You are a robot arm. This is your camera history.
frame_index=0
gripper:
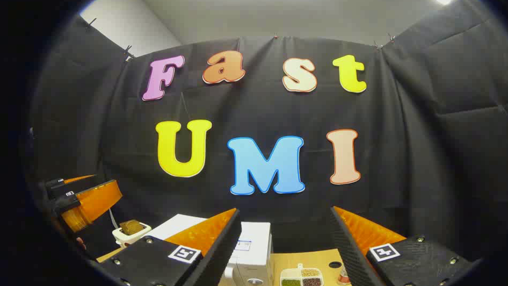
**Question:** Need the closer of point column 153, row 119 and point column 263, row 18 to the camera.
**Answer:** Point column 153, row 119

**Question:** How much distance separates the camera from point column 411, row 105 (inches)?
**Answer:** 23in

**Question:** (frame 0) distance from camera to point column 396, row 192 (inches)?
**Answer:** 24in

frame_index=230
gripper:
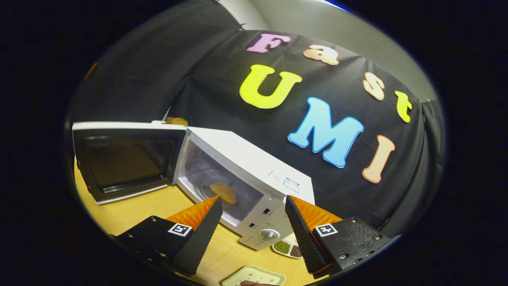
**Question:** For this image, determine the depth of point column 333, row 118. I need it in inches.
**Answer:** 22in

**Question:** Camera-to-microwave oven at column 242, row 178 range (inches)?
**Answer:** 10in

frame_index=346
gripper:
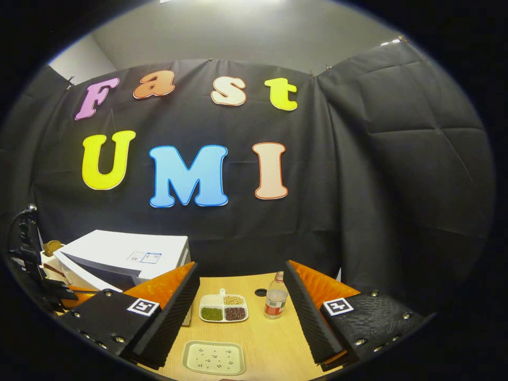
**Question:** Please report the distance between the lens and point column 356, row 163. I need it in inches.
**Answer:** 26in

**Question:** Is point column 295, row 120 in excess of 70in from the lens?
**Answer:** Nope

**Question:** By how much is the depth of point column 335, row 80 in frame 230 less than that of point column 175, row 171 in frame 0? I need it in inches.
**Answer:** 9in

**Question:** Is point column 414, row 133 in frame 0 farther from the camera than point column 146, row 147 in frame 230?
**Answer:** Yep

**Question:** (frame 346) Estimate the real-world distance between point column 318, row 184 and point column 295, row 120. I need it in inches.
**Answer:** 16in

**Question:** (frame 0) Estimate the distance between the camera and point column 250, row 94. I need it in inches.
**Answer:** 32in

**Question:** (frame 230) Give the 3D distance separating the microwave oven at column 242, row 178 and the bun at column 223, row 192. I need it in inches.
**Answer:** 6in

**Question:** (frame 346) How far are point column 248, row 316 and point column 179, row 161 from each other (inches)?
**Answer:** 29in

